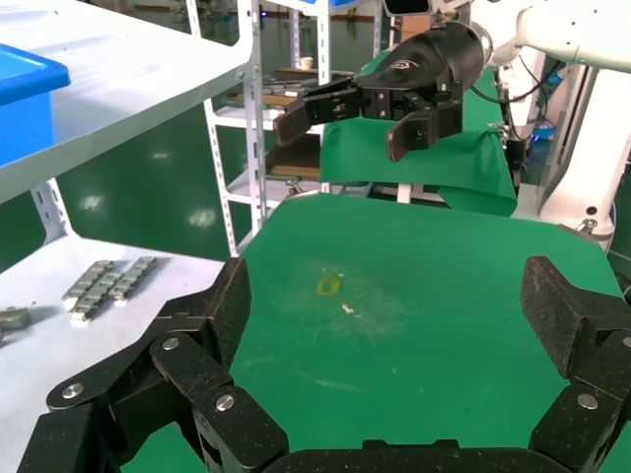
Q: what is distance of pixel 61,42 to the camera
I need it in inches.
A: 23.8 inches
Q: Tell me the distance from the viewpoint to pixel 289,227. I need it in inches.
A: 31.9 inches
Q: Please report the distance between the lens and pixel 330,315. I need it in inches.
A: 24.2 inches
